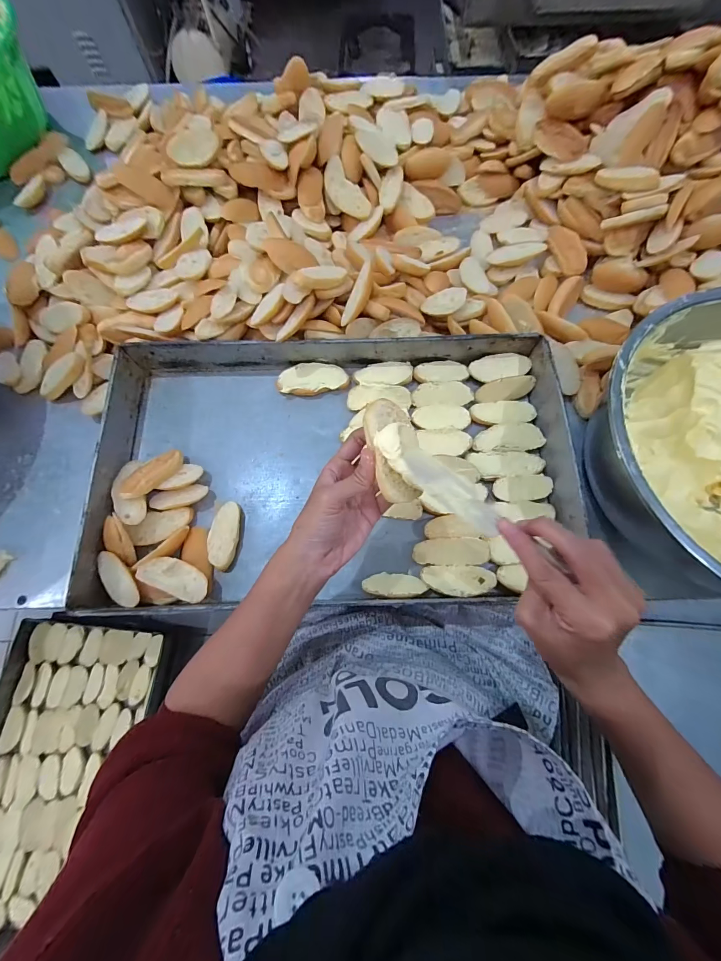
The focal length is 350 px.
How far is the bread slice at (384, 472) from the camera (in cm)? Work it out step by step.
Opposite edges: (380, 399), (408, 502)
Actual span ≈ 8.8 cm
Apparent span = √((408 − 380)² + (502 − 399)²) = 107 px
Distance from the camera = focal length × actual span / apparent span = 350 × 8.8 / 107 = 28.8 cm
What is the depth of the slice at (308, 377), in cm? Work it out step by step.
Opposite edges: (277, 379), (349, 379)
Actual span ≈ 11.3 cm
Apparent span = 349 − 277 = 72 px
Distance from the camera = focal length × actual span / apparent span = 350 × 11.3 / 72 = 54.9 cm
